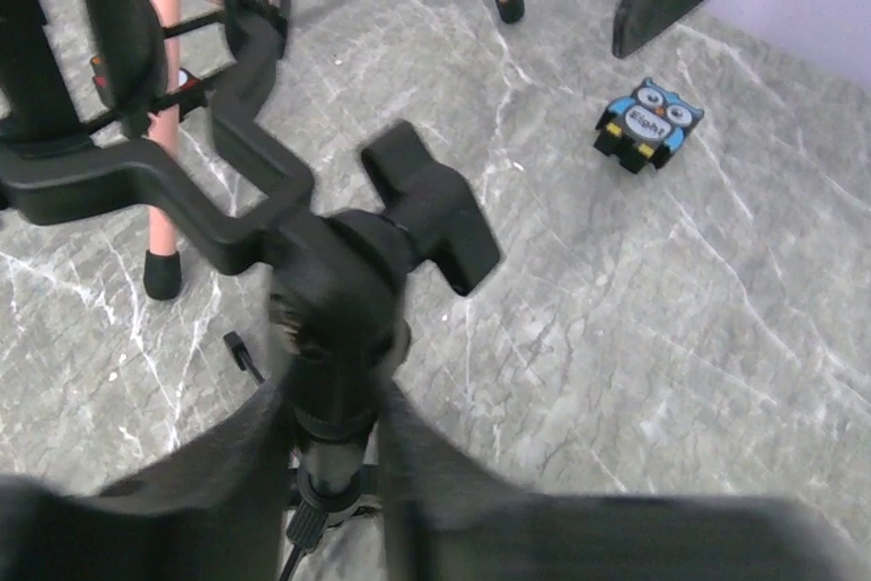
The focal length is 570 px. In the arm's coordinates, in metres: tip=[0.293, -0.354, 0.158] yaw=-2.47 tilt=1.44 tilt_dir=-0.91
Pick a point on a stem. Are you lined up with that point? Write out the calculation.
Stem: at (336, 395)
Going straight down, the gripper lands at: (336, 385)
Offset right in the picture: about -0.001 m
Offset up in the picture: about -0.017 m
Picture right, in the arm's axes = (cos(yaw), sin(yaw)) = (cos(-2.47), sin(-2.47)) = (-0.783, -0.622)
Picture up, in the arm's axes = (-sin(yaw), cos(yaw)) = (0.622, -0.783)
Move = offset right * picture right + offset up * picture up = -0.001 * (-0.783, -0.622) + (-0.017) * (0.622, -0.783) = (-0.010, 0.014) m
Target = tip + move = (0.293, -0.354) + (-0.010, 0.014) = (0.283, -0.340) m
Distance to move = sqrt((-0.010)^2 + 0.014^2) = 0.017 m
Lined up (within 0.02 m)? 0.017 < 0.02, so yes
